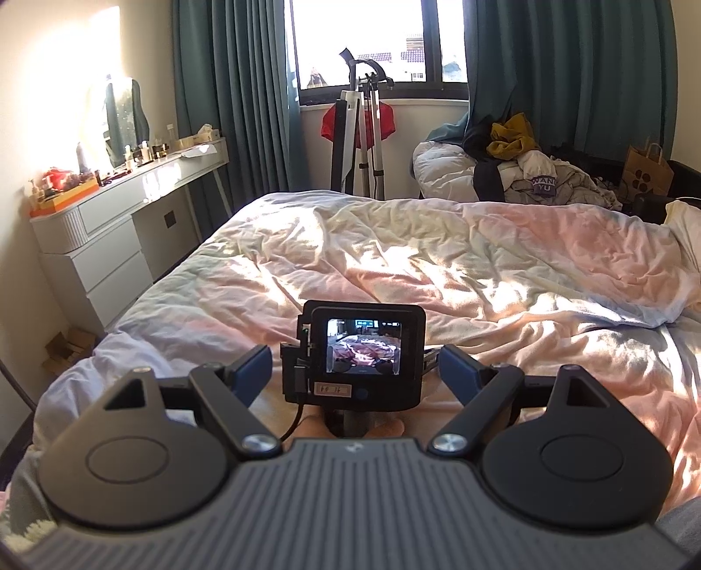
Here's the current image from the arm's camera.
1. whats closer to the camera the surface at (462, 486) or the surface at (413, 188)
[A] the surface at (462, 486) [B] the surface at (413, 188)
[A] the surface at (462, 486)
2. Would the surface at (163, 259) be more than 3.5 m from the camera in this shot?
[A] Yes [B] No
[B] No
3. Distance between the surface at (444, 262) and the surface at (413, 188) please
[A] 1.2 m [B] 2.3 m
[A] 1.2 m
